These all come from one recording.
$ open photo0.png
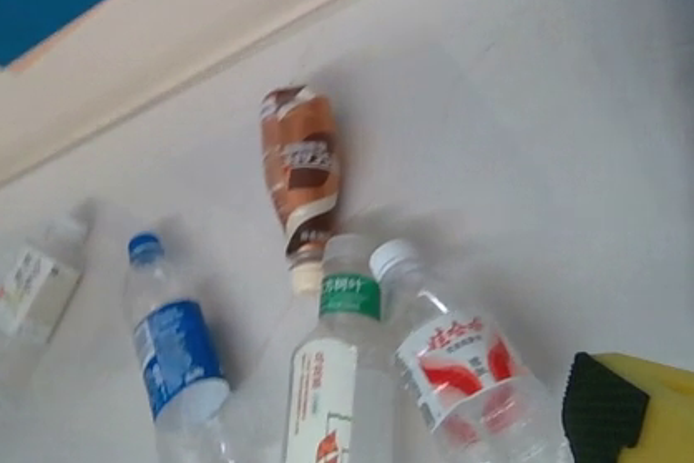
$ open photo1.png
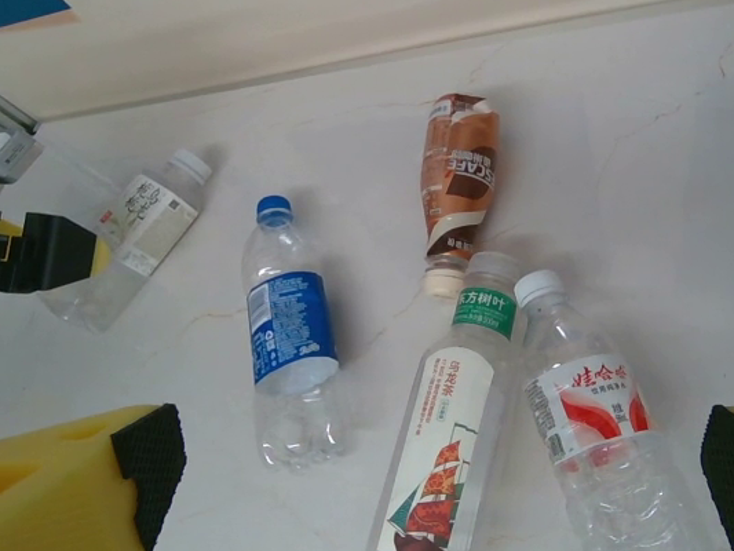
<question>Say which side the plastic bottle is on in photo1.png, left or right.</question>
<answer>right</answer>
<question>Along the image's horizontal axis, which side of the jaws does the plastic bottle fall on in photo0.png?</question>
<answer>right</answer>
